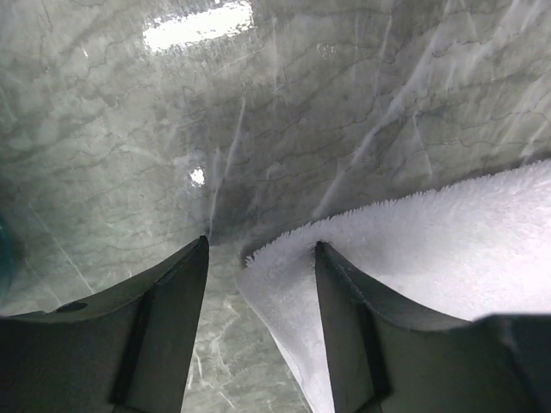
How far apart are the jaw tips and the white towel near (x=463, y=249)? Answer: 8.8 centimetres
